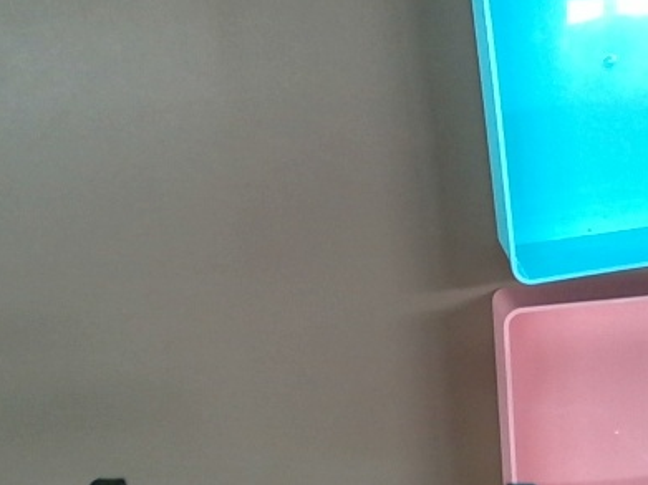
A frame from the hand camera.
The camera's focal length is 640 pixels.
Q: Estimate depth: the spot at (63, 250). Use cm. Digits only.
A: 60.5
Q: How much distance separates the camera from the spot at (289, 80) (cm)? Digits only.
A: 56.6
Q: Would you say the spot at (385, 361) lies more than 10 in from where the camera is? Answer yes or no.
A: Yes.
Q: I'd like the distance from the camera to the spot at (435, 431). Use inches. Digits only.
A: 23.9
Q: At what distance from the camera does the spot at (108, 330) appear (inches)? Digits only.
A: 24.2
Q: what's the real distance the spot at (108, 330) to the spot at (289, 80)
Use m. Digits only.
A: 0.287
